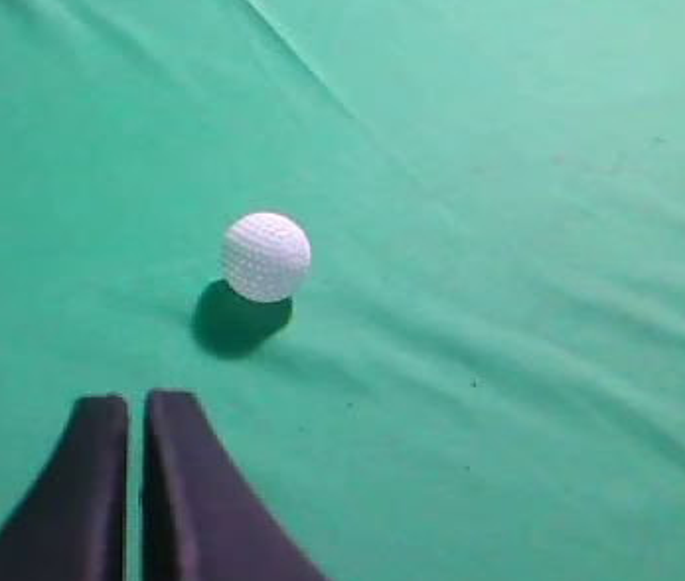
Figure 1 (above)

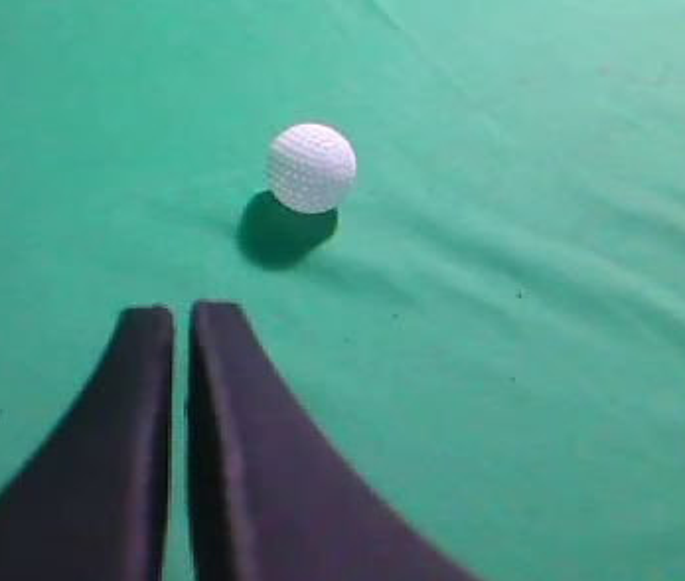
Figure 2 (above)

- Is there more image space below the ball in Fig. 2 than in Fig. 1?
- Yes
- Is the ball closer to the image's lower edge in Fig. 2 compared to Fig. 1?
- No
